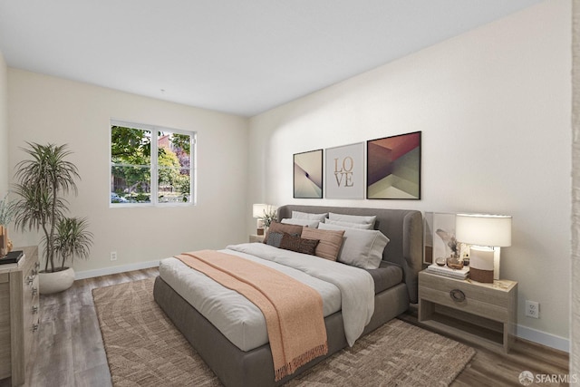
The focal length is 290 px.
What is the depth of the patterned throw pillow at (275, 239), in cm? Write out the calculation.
Opposite edges: (279, 232), (274, 247)
Physical span ≈ 19.8 cm
Span in the image = sqrt((279 - 274)^2 + (247 - 232)^2) = 16 px
Distance from the camera = focal length * physical span / span in the image = 290 * 19.8 / 16 = 358.9 cm
